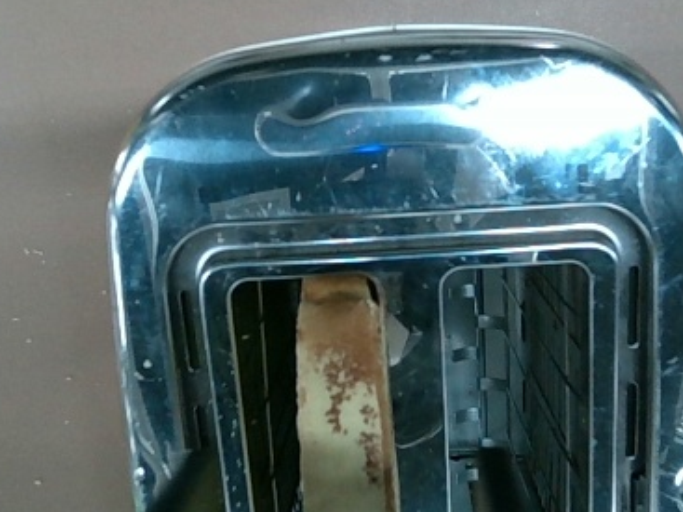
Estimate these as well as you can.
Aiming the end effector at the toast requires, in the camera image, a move up.
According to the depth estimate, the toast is 0.15 metres from the camera.
